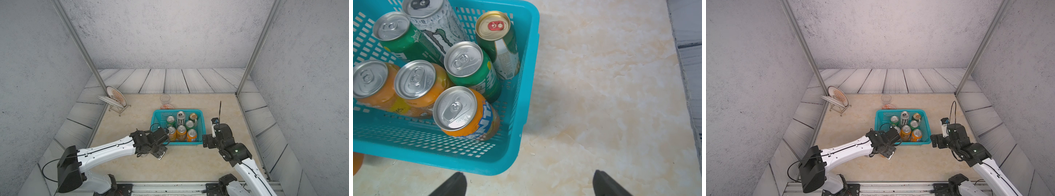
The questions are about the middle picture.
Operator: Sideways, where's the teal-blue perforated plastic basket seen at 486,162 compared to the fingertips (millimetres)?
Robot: 53 mm left
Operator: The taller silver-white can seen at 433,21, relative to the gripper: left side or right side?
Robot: left
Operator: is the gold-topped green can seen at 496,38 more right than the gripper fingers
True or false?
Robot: false
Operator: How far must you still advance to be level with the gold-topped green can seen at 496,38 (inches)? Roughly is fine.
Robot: 6 in
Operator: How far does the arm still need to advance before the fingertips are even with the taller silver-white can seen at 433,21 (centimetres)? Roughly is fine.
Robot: 13 cm
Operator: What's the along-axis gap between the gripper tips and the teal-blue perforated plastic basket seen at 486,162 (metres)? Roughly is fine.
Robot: 0.05 m
